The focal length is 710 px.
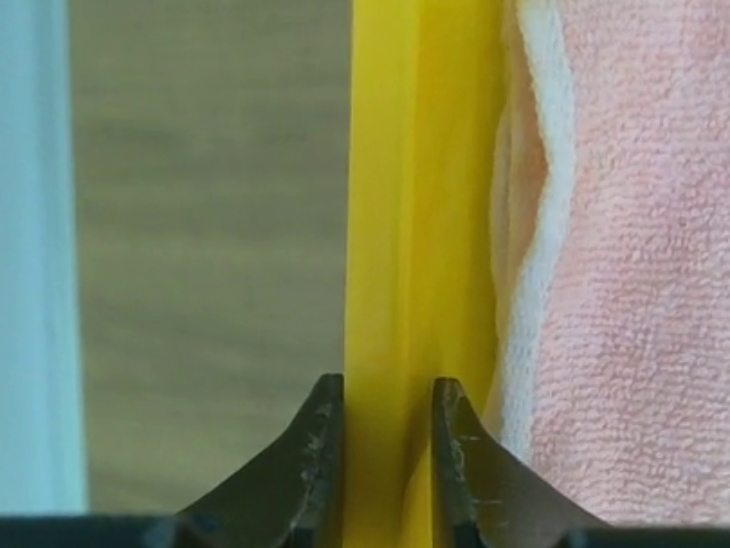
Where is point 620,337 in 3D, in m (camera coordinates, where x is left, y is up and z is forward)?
(-0.059, -0.014, 0.159)

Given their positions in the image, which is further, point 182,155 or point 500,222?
point 182,155

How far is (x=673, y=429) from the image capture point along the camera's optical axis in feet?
0.51

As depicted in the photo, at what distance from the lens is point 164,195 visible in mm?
210

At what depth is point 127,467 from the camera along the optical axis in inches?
9.16

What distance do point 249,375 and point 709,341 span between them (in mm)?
126

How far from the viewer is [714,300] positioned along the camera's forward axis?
15.0 cm

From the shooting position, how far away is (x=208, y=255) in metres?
0.21

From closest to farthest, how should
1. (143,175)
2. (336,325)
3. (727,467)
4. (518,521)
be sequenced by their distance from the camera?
(518,521) → (727,467) → (336,325) → (143,175)

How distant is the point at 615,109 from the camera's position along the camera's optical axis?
151 millimetres

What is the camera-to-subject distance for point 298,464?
0.09m

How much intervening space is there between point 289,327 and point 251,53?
2.95 inches

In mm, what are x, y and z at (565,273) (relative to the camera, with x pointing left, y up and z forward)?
(-46, 1, 159)

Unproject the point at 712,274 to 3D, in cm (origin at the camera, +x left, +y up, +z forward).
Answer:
(-7.6, 0.0, 15.0)

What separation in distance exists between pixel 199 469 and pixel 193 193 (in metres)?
0.09

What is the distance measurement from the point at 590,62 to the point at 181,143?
0.12 metres

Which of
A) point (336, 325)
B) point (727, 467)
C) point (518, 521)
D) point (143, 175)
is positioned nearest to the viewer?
point (518, 521)

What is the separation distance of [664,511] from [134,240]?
166mm

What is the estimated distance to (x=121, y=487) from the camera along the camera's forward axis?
234mm

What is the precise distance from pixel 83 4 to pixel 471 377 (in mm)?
160

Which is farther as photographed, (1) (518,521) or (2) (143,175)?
(2) (143,175)

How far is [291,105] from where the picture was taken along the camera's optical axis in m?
0.19

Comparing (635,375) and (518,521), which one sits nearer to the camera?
(518,521)
